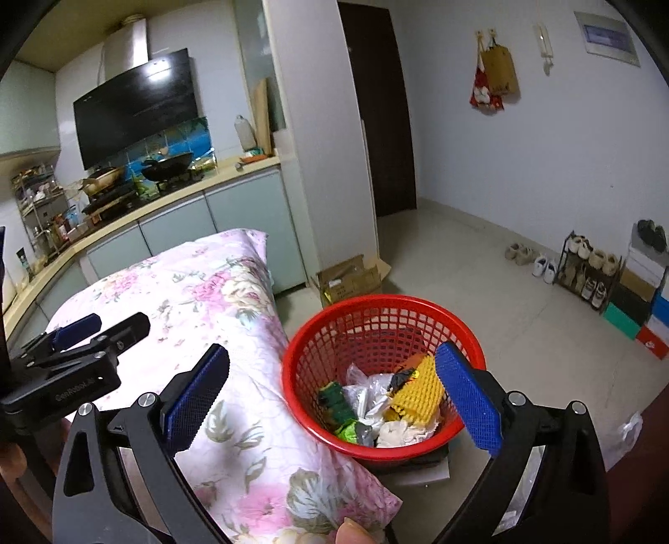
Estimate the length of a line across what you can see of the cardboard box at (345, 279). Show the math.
True size ≈ 36.0 cm
Edge pixels: (315, 288), (390, 268)
Apparent size = √((390 − 315)² + (288 − 268)²) = 78 px
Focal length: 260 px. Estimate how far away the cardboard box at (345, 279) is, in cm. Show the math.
Depth = focal length × true size / apparent size = 260 × 36.0 / 78 = 120.0 cm
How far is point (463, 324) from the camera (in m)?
0.261
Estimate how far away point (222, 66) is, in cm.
115.0
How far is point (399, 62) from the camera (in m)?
1.634
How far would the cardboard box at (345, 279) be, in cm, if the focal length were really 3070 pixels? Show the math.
Depth = focal length × true size / apparent size = 3070 × 36.0 / 78 = 1416.9 cm
